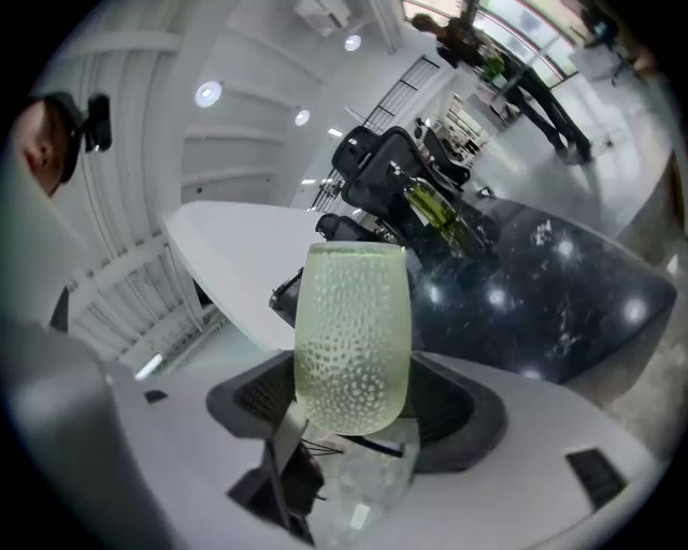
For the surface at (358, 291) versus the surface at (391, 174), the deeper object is the surface at (391, 174).
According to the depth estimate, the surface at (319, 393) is seven centimetres from the camera.
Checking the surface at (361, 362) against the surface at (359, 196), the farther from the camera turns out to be the surface at (359, 196).
